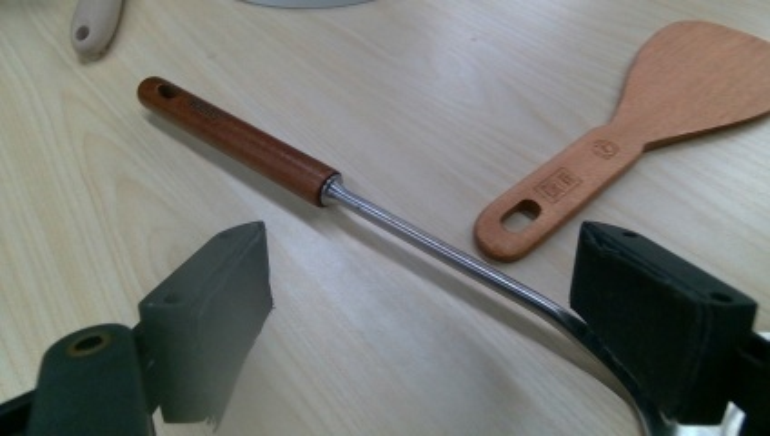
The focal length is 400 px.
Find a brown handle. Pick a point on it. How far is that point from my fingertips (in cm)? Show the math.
Where the fingertips would meet: pixel (415, 240), depth ≈ 11.2 cm
Brown handle: pixel (253, 148), depth ≈ 17.2 cm
Forward = object depth − fingertip depth = 17.2 − 11.2 = 6.0 cm
Right of the fingertips ≈ -6.6 cm
Down from the fingertips ≈ -3.7 cm
Total distance = √(forward² + right² + down²) = √(6.0² + (-6.6)² + (-3.7)²) = 9.7 cm
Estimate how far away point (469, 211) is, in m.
0.172
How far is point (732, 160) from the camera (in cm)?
18.7
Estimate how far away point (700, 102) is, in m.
0.200
